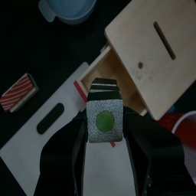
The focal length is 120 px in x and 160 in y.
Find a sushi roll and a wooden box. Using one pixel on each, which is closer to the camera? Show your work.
Sushi roll: pixel (103, 113), depth ≈ 11.5 cm
Wooden box: pixel (149, 53), depth ≈ 21.5 cm
Comparison: 11.5 < 21.5
Closer: sushi roll
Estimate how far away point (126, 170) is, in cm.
32.5
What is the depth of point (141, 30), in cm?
21.4
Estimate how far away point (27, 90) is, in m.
0.286
